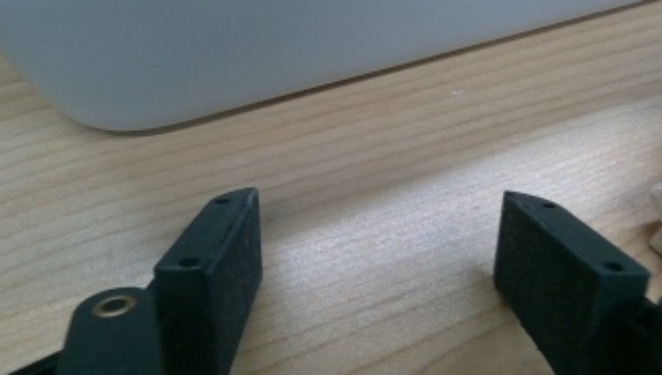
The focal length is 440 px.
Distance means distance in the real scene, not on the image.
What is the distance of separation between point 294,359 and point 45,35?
8.9 cm

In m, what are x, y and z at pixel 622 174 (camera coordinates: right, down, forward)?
(0.083, -0.004, 0.123)

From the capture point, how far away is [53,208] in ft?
0.39

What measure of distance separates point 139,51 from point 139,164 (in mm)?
35

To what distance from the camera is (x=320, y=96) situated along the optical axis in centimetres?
13.8

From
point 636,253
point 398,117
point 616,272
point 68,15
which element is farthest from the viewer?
point 398,117

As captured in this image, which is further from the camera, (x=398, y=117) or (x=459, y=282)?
(x=398, y=117)

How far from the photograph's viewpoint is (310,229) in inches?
4.53

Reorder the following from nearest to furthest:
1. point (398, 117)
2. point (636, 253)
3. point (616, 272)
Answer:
point (616, 272), point (636, 253), point (398, 117)

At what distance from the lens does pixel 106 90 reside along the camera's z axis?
110 mm

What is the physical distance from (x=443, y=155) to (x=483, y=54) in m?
0.05

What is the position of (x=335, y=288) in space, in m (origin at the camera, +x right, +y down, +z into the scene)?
(0.001, 0.024, 0.107)

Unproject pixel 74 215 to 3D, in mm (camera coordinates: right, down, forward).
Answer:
(-68, 7, 117)

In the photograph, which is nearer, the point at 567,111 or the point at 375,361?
the point at 375,361

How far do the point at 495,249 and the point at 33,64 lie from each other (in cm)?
12.0

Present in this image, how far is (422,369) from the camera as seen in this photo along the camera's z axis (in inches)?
3.82

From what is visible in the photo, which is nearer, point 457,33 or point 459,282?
point 459,282

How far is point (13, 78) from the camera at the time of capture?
0.465 ft

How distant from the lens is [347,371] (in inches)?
3.81

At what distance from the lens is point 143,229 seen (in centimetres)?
11.5

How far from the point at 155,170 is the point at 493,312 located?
0.10 meters

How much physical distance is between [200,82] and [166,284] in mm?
68

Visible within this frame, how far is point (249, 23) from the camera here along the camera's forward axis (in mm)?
107
